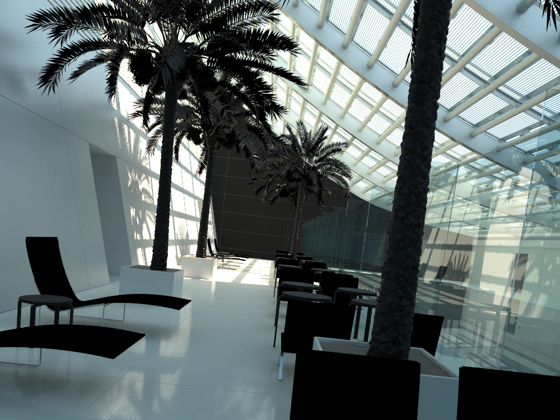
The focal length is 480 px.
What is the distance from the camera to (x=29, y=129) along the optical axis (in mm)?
8695

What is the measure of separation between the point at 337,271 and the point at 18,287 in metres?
9.32

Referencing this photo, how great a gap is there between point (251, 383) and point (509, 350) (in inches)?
97.7

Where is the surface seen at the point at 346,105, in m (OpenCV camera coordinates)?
(2.62, -4.03, 20.07)

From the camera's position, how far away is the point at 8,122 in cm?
799

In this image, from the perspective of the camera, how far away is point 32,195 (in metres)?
8.32

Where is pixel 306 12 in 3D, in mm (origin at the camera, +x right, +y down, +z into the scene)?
(787, -5823, 15836)

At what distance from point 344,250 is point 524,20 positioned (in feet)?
18.7

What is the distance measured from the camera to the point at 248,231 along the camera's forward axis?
34146 mm

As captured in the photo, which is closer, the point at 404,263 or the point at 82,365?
the point at 404,263

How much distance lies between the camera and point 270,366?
5.39 meters

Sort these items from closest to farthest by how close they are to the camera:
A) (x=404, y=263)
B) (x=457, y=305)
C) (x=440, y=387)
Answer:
(x=440, y=387) → (x=404, y=263) → (x=457, y=305)

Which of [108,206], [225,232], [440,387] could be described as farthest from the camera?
[225,232]

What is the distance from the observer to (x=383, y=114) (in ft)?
62.0

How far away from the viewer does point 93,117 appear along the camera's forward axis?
39.7 feet

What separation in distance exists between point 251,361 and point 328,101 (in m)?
17.7

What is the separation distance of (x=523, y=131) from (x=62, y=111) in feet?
39.6

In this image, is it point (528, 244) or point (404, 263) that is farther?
point (404, 263)

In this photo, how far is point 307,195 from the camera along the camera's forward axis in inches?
1353

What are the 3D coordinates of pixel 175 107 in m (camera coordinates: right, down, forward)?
(-2.00, -1.92, 9.74)

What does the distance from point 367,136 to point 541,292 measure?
18985mm

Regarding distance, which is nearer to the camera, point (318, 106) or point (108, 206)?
point (108, 206)

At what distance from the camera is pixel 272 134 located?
440 inches
